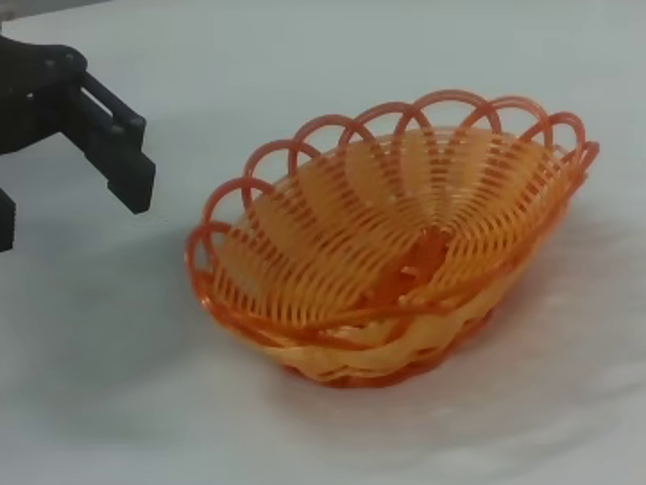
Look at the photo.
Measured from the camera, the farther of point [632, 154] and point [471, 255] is point [632, 154].
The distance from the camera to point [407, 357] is thirty-five centimetres.
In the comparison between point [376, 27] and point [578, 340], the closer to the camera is point [578, 340].
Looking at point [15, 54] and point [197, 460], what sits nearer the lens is point [197, 460].
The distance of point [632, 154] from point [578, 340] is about fifteen centimetres.
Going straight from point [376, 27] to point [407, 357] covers thirty-eight centimetres.
